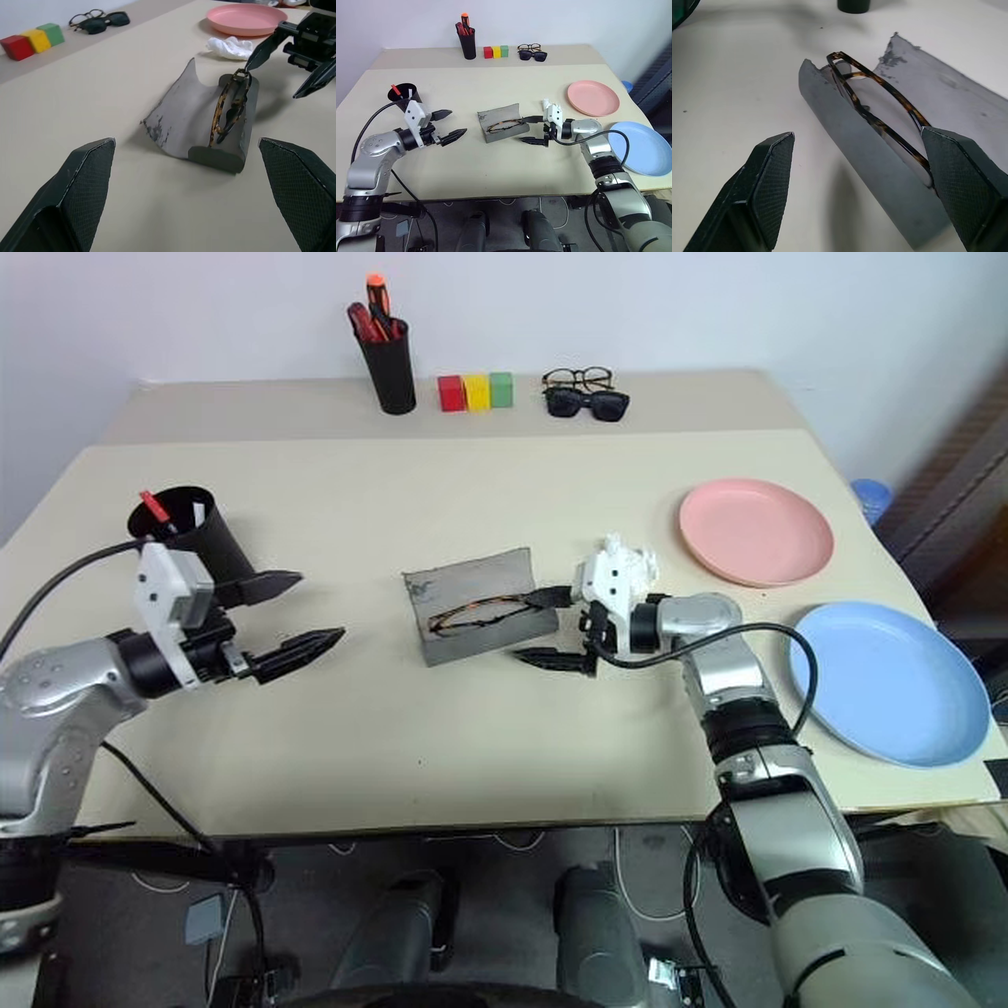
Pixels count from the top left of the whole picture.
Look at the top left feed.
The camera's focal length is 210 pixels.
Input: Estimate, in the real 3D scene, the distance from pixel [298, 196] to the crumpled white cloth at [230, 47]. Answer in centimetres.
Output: 37.3 centimetres
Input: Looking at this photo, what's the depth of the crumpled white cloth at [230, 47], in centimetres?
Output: 39.2 centimetres
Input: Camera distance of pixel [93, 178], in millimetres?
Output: 74 millimetres
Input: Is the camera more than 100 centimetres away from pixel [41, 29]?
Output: no
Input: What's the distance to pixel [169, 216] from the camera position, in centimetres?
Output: 18.4 centimetres
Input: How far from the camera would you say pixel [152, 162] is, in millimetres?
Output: 230 millimetres
